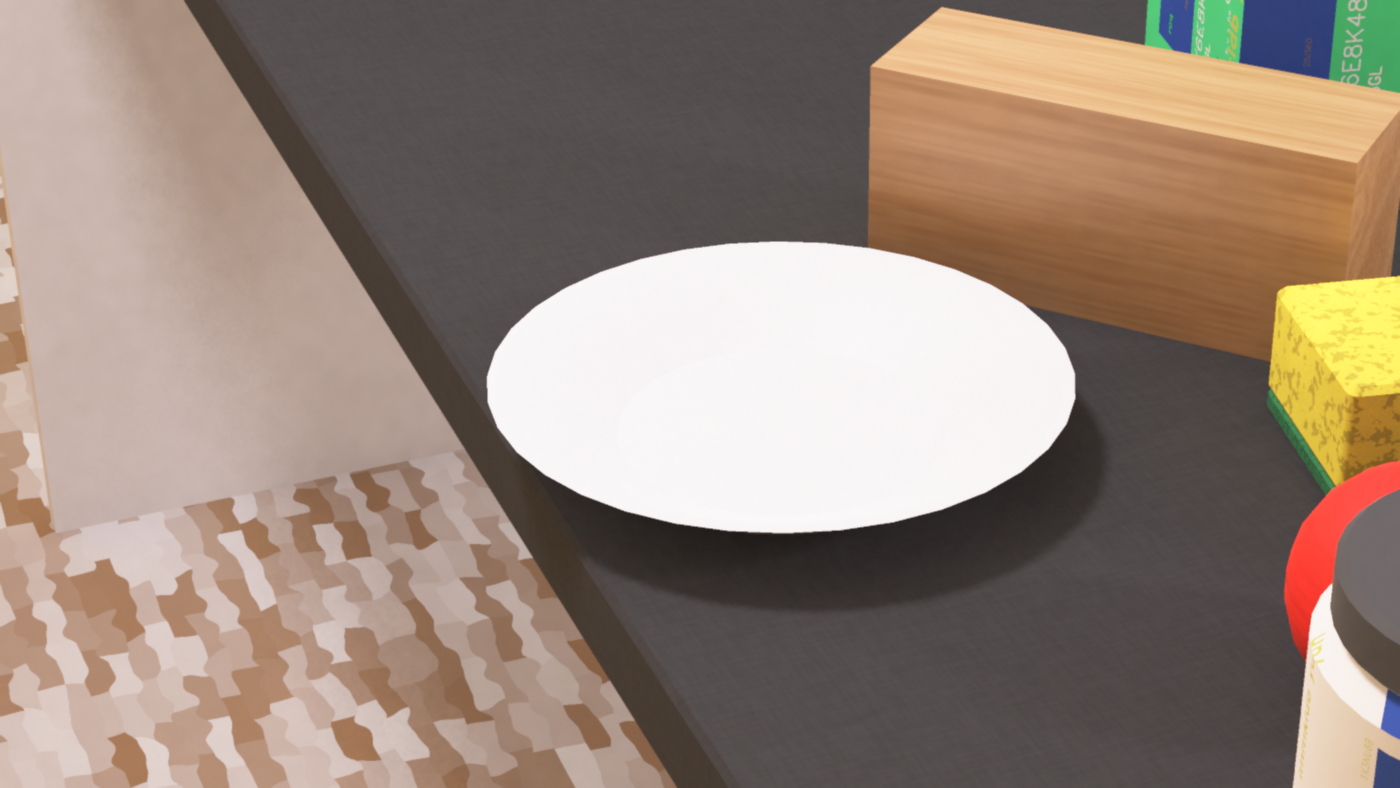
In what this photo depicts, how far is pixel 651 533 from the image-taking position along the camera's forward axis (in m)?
0.824

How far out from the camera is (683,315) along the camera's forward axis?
91.0cm

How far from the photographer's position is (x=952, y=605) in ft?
2.594

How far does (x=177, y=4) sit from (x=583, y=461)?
118.9cm

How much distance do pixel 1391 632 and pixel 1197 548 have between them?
24.0cm

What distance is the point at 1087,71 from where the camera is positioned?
3.014 ft

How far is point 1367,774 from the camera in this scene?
58.5cm

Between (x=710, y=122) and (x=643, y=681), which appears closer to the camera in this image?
(x=643, y=681)

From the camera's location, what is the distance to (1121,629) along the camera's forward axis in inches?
30.70

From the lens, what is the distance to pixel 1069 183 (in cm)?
90.9

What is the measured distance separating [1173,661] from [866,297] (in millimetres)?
190

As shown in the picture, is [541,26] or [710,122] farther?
[541,26]

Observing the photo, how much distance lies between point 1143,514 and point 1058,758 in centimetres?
11.8

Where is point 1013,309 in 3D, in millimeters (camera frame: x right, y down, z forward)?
(94, -25, 889)

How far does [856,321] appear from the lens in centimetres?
90.8

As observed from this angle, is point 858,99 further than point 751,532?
Yes

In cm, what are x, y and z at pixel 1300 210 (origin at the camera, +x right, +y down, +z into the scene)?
(17.7, -5.4, 87.5)

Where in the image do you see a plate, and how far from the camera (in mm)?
(781, 387), 885 mm
